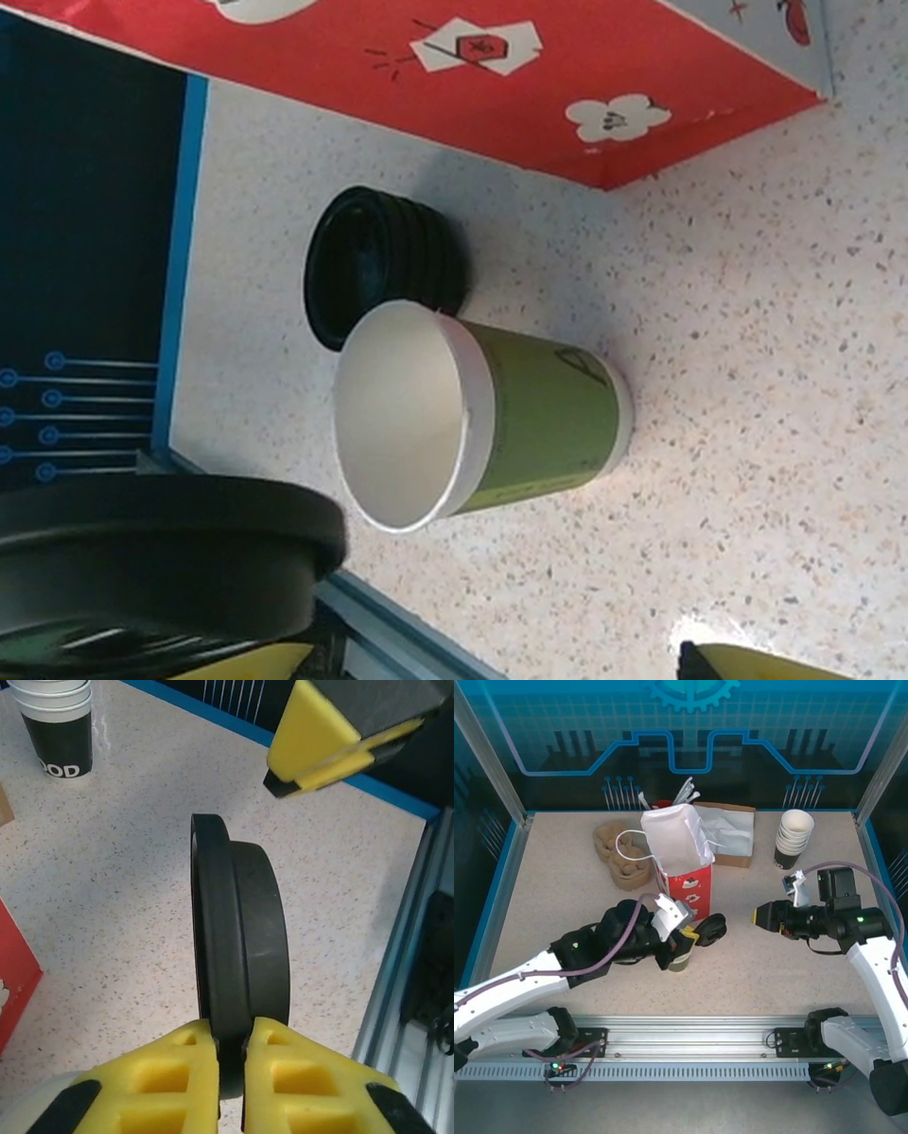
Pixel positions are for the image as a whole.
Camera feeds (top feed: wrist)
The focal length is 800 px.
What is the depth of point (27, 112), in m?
0.704
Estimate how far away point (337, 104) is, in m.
0.272
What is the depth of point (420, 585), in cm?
46.5
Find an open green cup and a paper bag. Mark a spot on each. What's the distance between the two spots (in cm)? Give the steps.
Open green cup: at (518, 422), depth ≈ 29.4 cm
Paper bag: at (447, 31), depth ≈ 23.3 cm
Offset across the image ≈ 12.0 cm
Depth offset = 29.4 − 23.3 = 6.1 cm
Total distance = √(offset across the image² + depth offset²) = √(12.0² + 6.1²) = 13.5 cm
